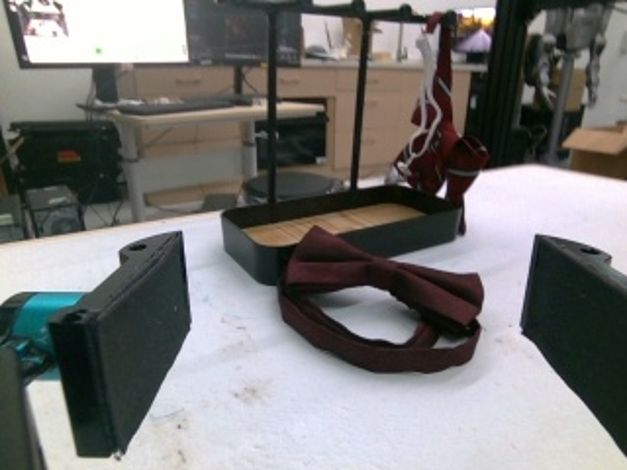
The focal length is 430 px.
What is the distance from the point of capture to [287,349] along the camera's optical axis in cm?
23.1

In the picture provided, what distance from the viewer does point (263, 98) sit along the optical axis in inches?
71.70

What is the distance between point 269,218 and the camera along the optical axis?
1.259 feet

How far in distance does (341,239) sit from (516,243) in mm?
186

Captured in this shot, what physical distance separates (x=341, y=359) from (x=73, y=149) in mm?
2668

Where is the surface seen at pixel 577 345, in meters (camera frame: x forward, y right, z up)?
(0.073, 0.045, -0.019)

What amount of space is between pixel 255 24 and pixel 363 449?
195.7cm

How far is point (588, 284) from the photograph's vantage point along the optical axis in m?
0.070

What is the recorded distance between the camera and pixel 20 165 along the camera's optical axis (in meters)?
2.352

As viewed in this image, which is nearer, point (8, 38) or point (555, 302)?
point (555, 302)

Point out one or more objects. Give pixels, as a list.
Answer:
- wooden floor [339,230]
- red striped bow tie [437,147]
- dark maroon bow tie [388,294]

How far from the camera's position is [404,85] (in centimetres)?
291.6

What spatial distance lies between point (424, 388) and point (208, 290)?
156mm

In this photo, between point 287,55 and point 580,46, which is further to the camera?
point 580,46

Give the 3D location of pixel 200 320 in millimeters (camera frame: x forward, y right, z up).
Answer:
(256, -68, -51)

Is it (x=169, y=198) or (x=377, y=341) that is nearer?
(x=377, y=341)

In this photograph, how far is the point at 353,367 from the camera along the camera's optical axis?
21.7cm

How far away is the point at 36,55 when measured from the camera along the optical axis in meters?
1.348
